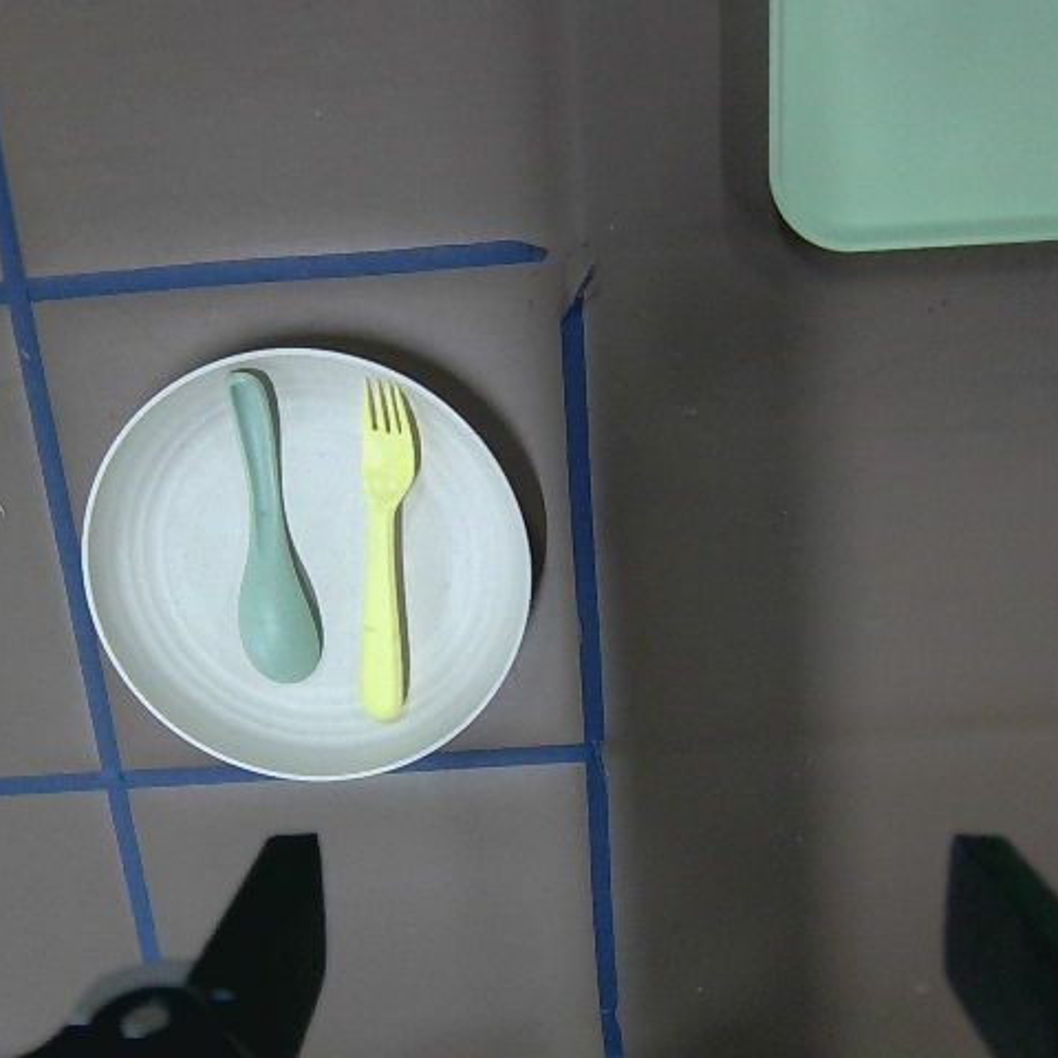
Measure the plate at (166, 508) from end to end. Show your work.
Actual span ≈ 20.3 cm
Edges: (84, 564), (530, 564)
Apparent span = 530 - 84 = 446 px
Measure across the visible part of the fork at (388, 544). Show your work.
Actual span ≈ 16.0 cm
Edges: (387, 719), (390, 382)
Apparent span = √((390 - 387)² + (719 - 382)²) = 337 px
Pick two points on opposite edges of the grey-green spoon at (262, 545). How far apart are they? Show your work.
Actual span ≈ 14.3 cm
Edges: (229, 385), (290, 681)
Apparent span = √((290 - 229)² + (681 - 385)²) = 302 px
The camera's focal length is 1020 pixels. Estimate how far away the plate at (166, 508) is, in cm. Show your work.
Distance from the camera = focal length × actual span / apparent span = 1020 × 20.3 / 446 = 46.4 cm
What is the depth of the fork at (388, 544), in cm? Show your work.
Distance from the camera = focal length × actual span / apparent span = 1020 × 16.0 / 337 = 48.4 cm
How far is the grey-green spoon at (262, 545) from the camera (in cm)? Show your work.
Distance from the camera = focal length × actual span / apparent span = 1020 × 14.3 / 302 = 48.3 cm
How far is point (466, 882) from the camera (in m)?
0.524
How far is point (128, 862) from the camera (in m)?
0.524
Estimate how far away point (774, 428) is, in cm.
46.0
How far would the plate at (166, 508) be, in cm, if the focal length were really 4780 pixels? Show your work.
Distance from the camera = focal length × actual span / apparent span = 4780 × 20.3 / 446 = 217.6 cm
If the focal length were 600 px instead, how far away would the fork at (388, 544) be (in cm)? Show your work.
Distance from the camera = focal length × actual span / apparent span = 600 × 16.0 / 337 = 28.5 cm
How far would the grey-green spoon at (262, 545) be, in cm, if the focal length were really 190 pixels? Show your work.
Distance from the camera = focal length × actual span / apparent span = 190 × 14.3 / 302 = 9.0 cm
